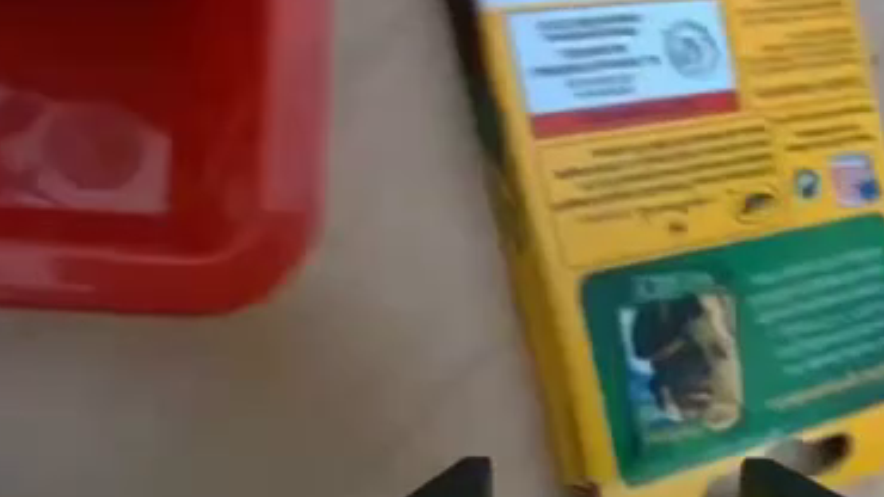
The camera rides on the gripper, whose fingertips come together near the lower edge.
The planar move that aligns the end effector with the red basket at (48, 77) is 3.0 in left and 2.2 in up.
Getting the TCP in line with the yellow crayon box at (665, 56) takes 0.4 in right and 2.3 in up.
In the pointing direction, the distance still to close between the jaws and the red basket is 0.4 in.
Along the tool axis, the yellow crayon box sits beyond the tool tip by 1.4 in.
